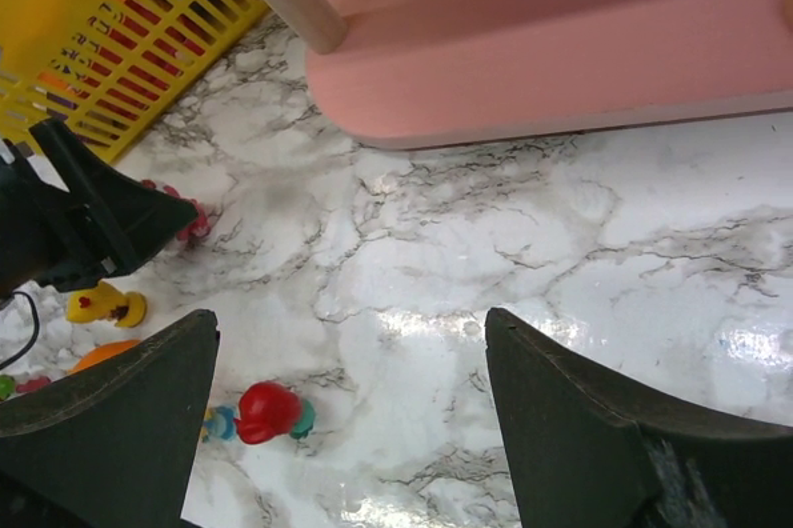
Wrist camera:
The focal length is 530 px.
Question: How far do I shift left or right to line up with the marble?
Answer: right by 14.3 centimeters

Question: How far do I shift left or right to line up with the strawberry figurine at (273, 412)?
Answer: left by 4.8 centimeters

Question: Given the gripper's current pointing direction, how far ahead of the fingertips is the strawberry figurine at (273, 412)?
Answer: about 4.1 centimeters

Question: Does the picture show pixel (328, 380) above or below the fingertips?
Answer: below

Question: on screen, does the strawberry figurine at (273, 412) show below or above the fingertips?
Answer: below

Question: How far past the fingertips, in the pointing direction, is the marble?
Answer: about 9.1 centimeters

